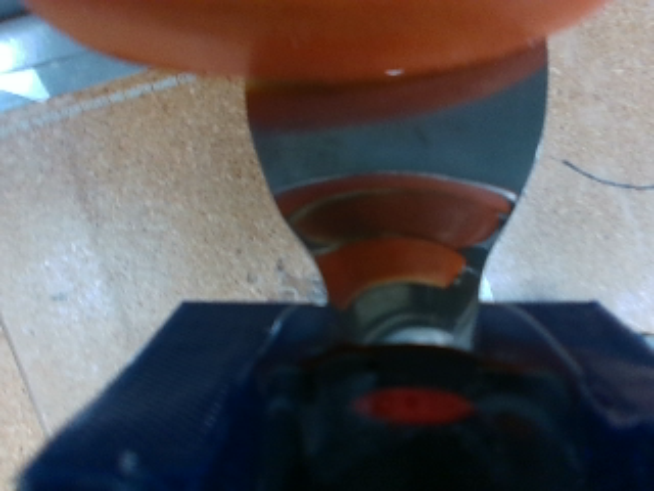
(1) How distant is pixel x=217, y=197 from pixel x=256, y=219 (centimetres)? Round it.
Solution: 2 cm
(2) I'd like the distance from the camera to pixel x=217, y=197. Report lengths in centimetres. Round it.
Solution: 26 cm
(3) Checking: how far is pixel x=193, y=221 from my camera right now (centimetres)? Round it.
Solution: 26 cm
(4) Are the camera and pixel x=605, y=183 separated by more than 50 cm? Yes or no?
Solution: no
(5) How distant is pixel x=193, y=221 from pixel x=605, y=183 (centimetres)? Round it.
Solution: 17 cm
(6) Estimate the distance from the camera to pixel x=92, y=303. Report lengths in centimetres. Round it.
Solution: 26 cm
(7) Give the depth of pixel x=164, y=281 relative to the camera. Report lengths in centimetres. Round it.
Solution: 26 cm
